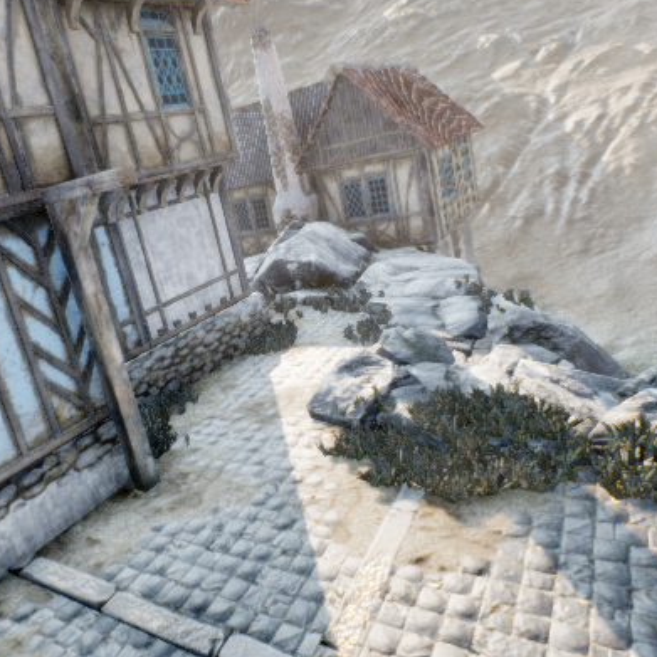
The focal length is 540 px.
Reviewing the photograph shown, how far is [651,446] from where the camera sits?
248 inches

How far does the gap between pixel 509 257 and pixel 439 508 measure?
1391 inches

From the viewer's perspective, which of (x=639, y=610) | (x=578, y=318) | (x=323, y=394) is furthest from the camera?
(x=578, y=318)

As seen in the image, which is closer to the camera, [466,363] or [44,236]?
[44,236]

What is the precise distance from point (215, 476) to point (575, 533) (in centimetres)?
410

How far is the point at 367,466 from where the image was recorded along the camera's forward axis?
6.91 meters

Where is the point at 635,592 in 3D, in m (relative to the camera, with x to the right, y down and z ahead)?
(2.33, 2.02, 4.80)

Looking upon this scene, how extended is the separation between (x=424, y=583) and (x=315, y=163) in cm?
1535

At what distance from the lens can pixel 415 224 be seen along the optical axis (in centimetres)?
1780

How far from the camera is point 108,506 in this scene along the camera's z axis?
6910mm

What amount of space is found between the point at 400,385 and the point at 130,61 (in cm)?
681

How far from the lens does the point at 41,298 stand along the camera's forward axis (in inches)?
245

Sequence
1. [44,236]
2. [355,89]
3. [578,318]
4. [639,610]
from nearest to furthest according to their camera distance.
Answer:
[639,610]
[44,236]
[355,89]
[578,318]

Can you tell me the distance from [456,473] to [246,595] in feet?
8.43

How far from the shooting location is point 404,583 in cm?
515

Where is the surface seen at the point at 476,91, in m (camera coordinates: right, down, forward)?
(15.90, -26.34, 60.39)

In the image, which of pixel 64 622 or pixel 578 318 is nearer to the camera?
pixel 64 622

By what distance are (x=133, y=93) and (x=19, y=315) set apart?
4.56 metres

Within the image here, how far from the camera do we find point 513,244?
3973cm

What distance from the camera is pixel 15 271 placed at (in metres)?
5.92

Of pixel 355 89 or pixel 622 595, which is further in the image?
pixel 355 89

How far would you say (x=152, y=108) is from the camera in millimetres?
8757

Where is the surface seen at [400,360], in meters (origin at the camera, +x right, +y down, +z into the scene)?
(1.03, 0.45, 8.51)
